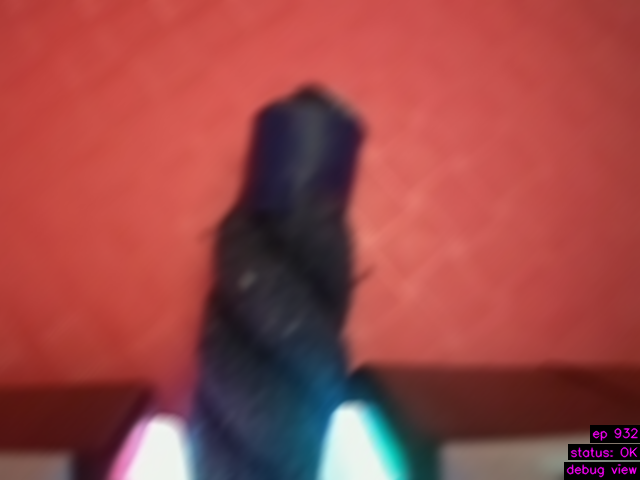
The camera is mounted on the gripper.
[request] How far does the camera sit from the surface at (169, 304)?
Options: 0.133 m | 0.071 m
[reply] 0.071 m
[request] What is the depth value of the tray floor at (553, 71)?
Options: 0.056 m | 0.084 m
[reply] 0.084 m
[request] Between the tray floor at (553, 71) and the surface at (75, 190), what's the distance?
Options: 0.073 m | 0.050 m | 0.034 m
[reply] 0.073 m
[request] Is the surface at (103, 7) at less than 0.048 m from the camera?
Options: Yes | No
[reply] No
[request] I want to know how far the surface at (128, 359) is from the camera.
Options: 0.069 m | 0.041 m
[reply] 0.069 m
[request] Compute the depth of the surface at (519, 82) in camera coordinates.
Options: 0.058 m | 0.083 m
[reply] 0.083 m
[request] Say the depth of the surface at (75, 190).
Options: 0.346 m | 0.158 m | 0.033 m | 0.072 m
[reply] 0.072 m
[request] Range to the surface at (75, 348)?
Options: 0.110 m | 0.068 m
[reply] 0.068 m
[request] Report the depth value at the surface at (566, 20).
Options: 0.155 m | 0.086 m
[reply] 0.086 m
